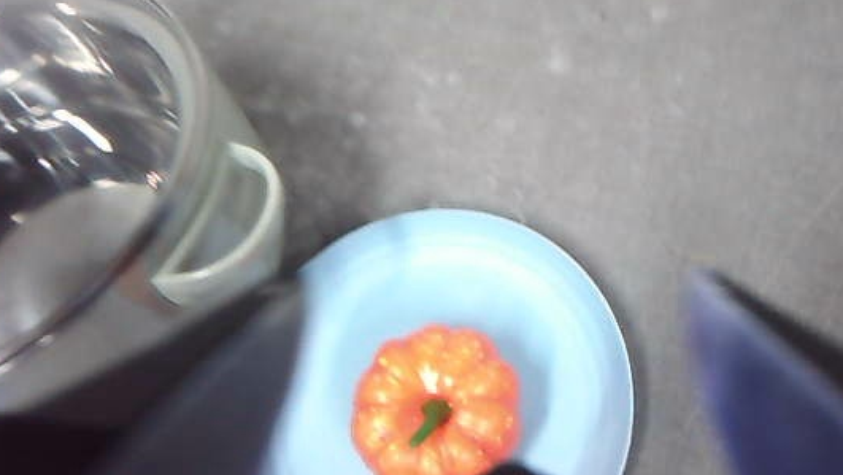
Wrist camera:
Determine the axial distance between the fingertips and the blue plate at (x=415, y=270). Give it in centimetres. Number only.
24.3

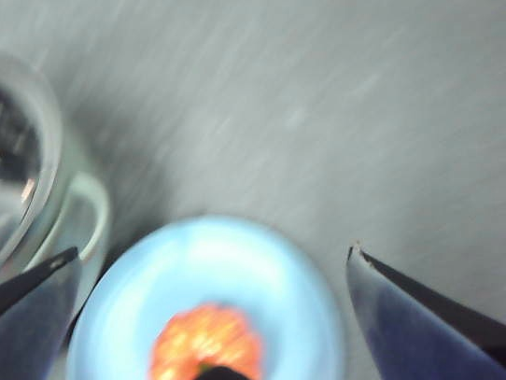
Determine the axial distance between the fingertips and the shiny steamer bowl at (x=7, y=192). Give it in centimetres. Number only.
26.2

